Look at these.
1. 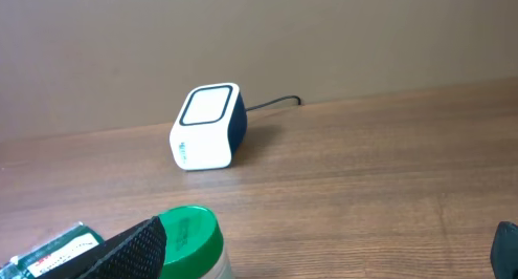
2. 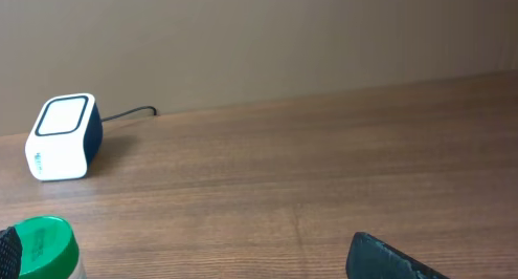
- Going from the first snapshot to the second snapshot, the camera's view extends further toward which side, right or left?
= right
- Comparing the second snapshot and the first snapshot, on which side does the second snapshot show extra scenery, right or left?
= right
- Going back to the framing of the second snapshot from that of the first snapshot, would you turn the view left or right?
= right
